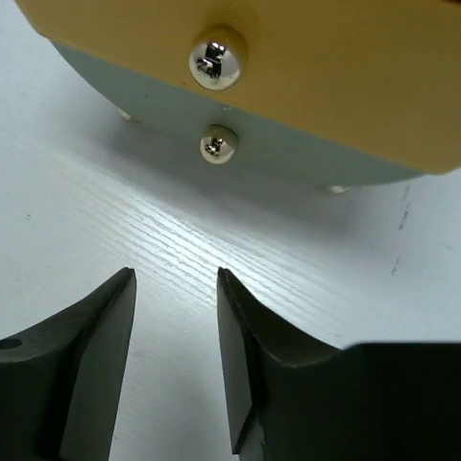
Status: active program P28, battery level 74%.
(1) Is the gripper currently to the right of the small knob at <217, 145>, so that it must move left? Yes or no?
Solution: no
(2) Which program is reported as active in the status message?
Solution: The active program is P28.
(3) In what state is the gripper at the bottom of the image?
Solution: Open, with nothing held.
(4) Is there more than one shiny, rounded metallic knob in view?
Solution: Yes, two shiny, rounded metallic knobs are in view.
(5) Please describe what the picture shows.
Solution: The picture shows a dark two-fingered gripper above a pale surface, facing an object with a yellow-orange panel, a grey-green panel and shiny metallic knobs.
